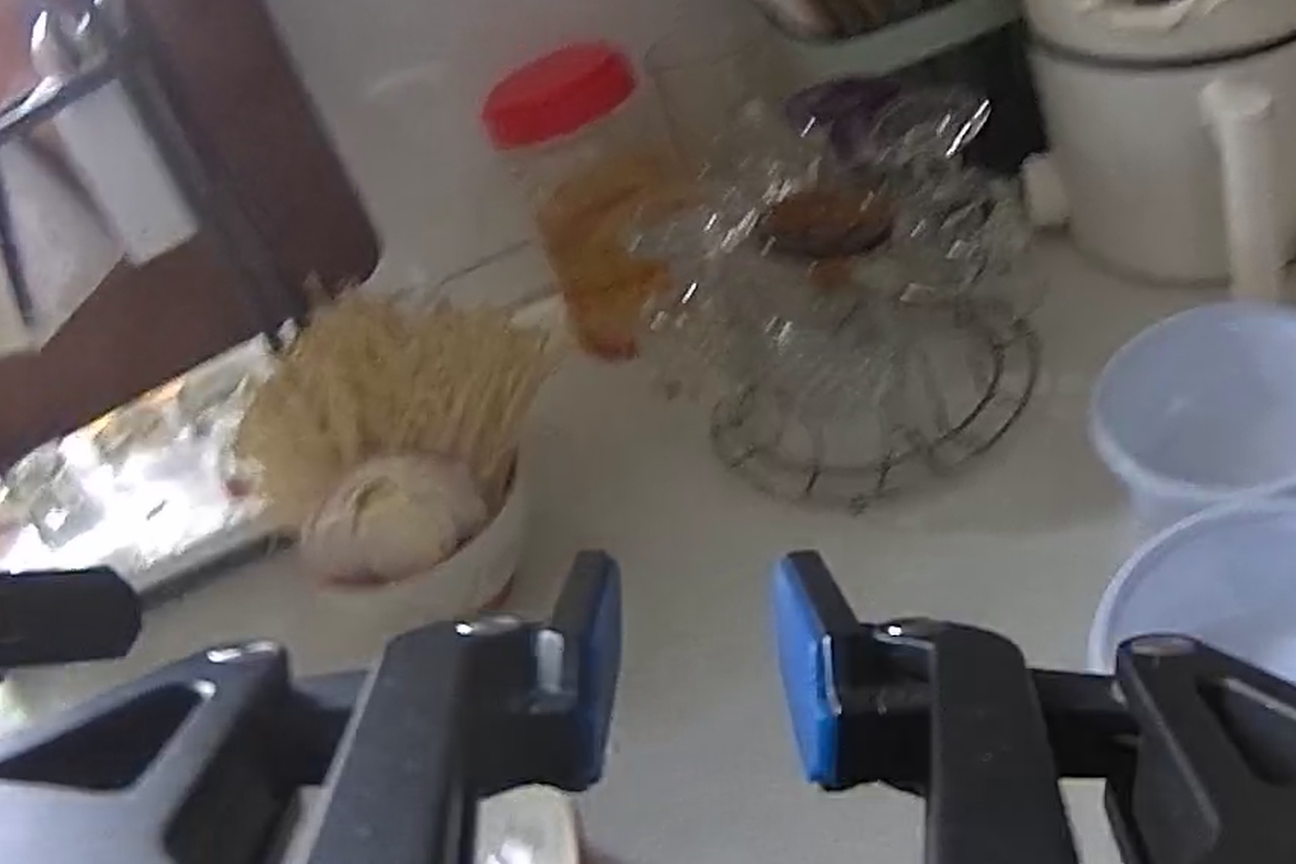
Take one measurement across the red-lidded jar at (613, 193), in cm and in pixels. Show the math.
Physical span ≈ 9.0 cm
Opposite edges: (536, 227), (675, 167)
Span in the image = √((675 − 536)² + (227 − 167)²) = 151 px
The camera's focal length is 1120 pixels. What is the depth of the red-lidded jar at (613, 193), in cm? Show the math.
Distance from the camera = focal length × physical span / span in the image = 1120 × 9.0 / 151 = 66.8 cm
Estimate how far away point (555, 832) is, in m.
0.379
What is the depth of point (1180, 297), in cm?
55.7
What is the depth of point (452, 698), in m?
0.083
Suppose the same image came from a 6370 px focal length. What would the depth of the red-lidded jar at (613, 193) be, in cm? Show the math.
Distance from the camera = focal length × physical span / span in the image = 6370 × 9.0 / 151 = 379.7 cm
